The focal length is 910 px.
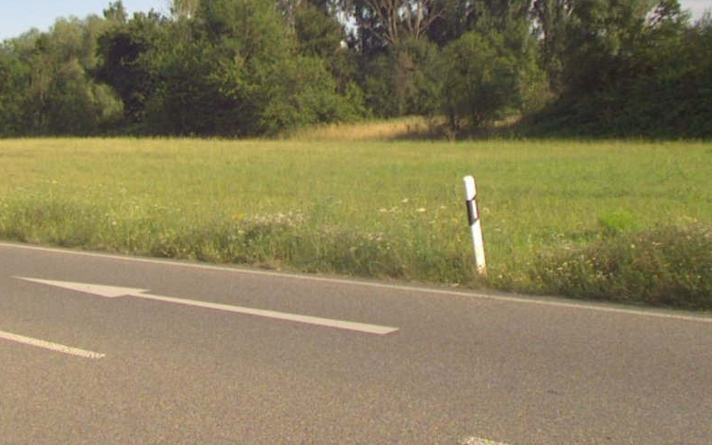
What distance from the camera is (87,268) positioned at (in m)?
10.6

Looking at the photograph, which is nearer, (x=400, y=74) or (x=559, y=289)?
(x=559, y=289)

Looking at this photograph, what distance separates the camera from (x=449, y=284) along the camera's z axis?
30.3 feet

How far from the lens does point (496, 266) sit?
9.10 meters

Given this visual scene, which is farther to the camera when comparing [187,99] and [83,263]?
[187,99]

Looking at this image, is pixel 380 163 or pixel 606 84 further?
pixel 606 84

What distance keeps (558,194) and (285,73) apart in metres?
46.1

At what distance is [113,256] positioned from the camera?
11689mm

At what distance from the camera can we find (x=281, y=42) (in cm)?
7045

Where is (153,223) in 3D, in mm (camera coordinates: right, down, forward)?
(-3175, 33, 13948)

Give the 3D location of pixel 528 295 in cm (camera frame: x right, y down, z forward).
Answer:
(152, 63, 856)

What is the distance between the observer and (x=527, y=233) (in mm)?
11788

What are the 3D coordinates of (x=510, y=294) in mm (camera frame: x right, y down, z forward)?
(1386, 631, 8674)

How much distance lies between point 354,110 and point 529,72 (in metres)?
13.2

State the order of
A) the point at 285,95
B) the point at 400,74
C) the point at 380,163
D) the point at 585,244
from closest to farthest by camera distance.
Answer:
the point at 585,244 < the point at 380,163 < the point at 285,95 < the point at 400,74

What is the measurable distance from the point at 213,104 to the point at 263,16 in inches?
295

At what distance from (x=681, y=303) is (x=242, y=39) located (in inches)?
2419

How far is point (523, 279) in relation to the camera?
8841 millimetres

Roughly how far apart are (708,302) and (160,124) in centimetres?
6910

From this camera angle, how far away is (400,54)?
7773 centimetres

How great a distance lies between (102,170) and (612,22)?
28.1 m

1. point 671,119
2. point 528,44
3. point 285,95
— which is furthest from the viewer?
point 528,44

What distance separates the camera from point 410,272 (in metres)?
9.58
